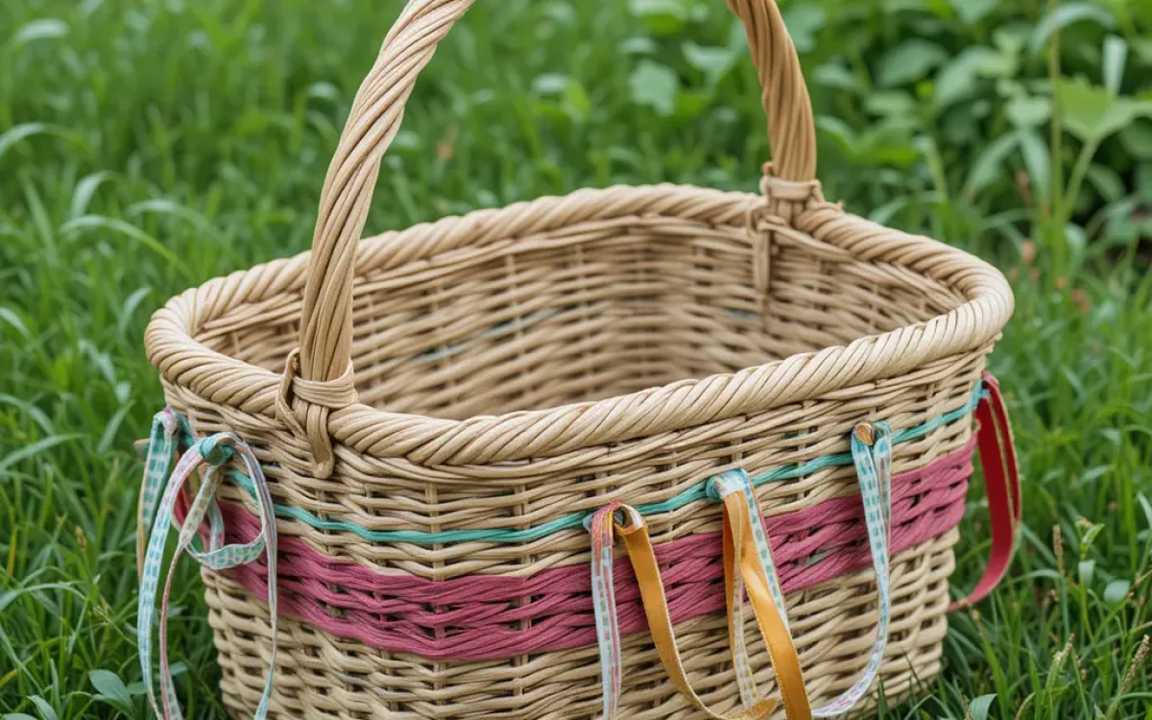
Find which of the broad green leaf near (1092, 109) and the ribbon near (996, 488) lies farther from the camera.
the broad green leaf
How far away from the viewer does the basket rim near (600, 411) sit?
85.2 centimetres
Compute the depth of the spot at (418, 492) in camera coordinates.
85.7 centimetres
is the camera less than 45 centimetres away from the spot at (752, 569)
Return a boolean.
false
